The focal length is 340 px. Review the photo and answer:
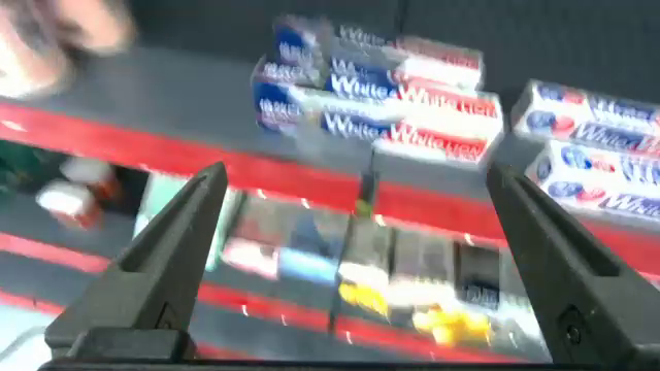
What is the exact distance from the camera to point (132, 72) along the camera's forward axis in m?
0.399

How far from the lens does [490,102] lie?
30.8 centimetres

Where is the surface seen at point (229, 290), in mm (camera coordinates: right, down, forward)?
(-194, 206, 675)

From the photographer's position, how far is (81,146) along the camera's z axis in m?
0.369

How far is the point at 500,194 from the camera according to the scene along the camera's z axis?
118mm

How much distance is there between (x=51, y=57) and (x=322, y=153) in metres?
0.304

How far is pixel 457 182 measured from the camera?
0.316 m

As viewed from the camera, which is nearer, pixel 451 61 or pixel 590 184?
pixel 590 184

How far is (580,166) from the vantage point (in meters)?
0.282

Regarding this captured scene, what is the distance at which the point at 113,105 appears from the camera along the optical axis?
36.0cm

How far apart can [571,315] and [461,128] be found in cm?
24.7

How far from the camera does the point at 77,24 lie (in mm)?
388

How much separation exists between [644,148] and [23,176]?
110.1 centimetres

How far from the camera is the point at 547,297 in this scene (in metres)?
0.090

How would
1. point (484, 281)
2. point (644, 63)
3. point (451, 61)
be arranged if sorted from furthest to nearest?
point (484, 281), point (644, 63), point (451, 61)

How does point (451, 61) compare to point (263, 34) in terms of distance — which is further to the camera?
point (263, 34)

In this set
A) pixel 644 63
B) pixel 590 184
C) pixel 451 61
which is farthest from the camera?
pixel 644 63

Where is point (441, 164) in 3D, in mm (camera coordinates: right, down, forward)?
(110, -21, 331)

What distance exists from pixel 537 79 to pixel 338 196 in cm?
34.0

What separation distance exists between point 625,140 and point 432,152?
0.675ft

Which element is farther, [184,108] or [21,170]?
[21,170]

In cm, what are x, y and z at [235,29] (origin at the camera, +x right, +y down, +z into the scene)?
(-13.0, -22.2, 48.2)

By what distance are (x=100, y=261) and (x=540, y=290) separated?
0.803m
